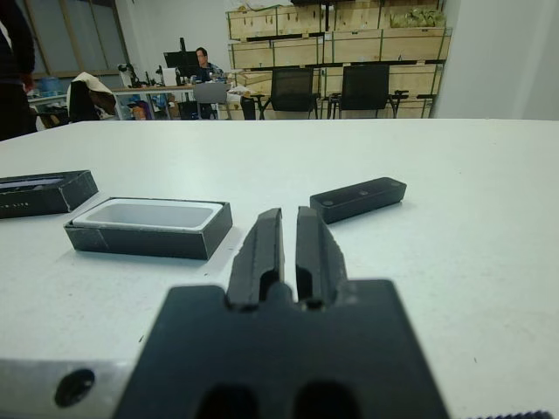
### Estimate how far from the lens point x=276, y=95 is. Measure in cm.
275.2

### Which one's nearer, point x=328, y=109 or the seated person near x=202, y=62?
point x=328, y=109

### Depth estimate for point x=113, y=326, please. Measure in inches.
5.3

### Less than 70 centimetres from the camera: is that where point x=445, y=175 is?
Yes

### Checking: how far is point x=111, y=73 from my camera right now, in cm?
454.1

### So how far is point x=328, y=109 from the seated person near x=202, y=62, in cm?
228.0

